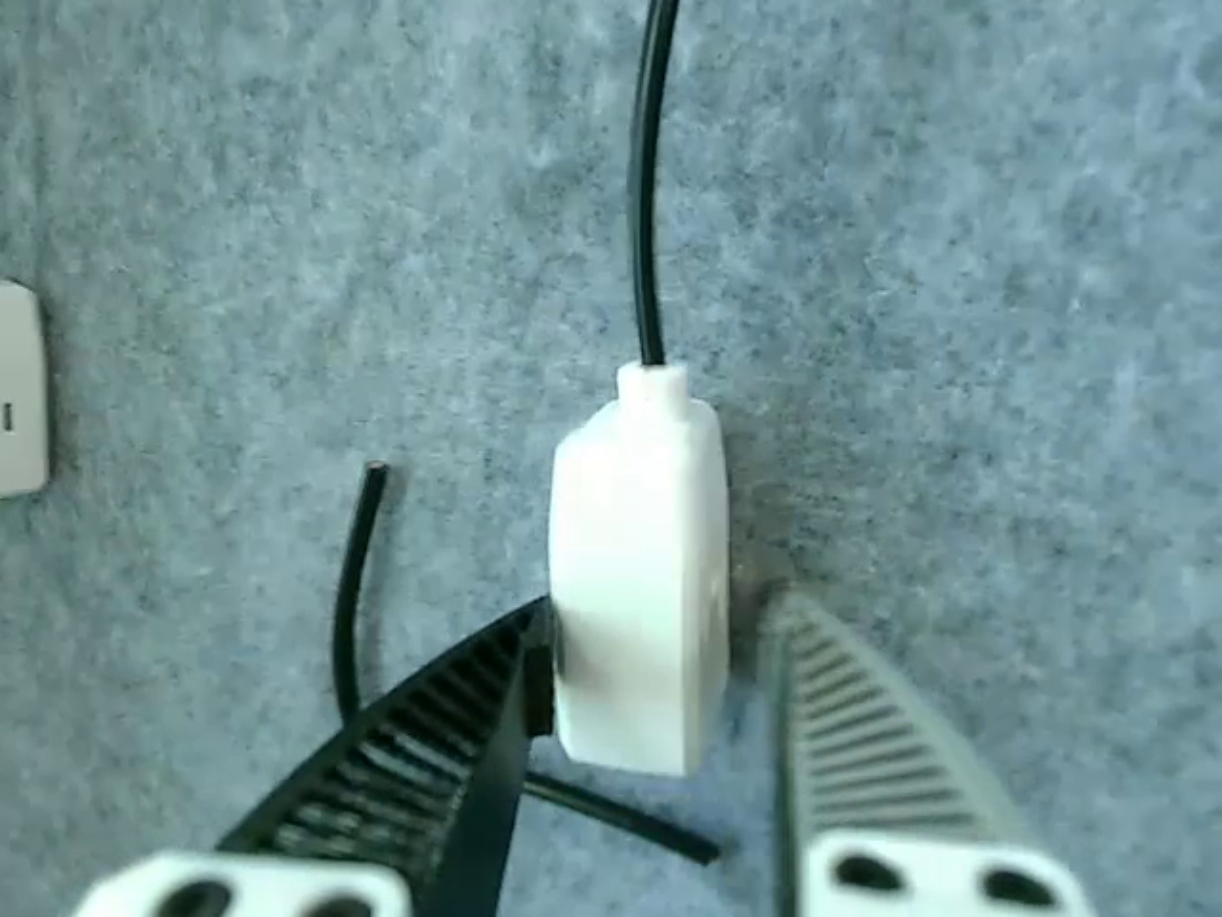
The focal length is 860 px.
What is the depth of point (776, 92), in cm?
13.0
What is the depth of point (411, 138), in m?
0.161
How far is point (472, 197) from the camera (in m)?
0.157
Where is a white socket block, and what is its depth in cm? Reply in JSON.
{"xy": [642, 574], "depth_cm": 11.5}
